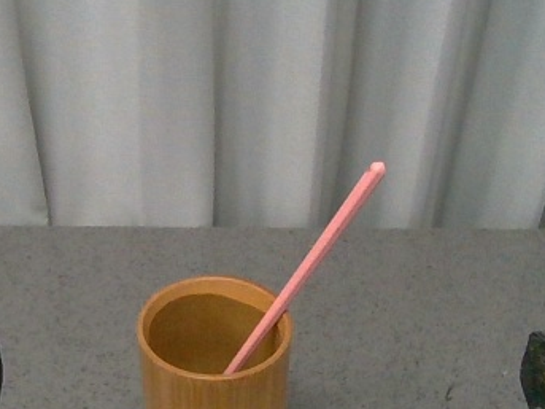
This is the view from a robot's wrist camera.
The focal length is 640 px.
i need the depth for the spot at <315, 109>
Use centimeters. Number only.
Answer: 61.2
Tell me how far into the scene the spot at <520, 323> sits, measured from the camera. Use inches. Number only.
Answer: 21.8
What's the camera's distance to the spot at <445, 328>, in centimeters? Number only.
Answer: 54.0
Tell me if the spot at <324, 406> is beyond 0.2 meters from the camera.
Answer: Yep.
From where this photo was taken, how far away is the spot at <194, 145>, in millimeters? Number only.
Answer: 609
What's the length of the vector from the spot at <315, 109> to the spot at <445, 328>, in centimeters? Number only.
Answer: 23.0
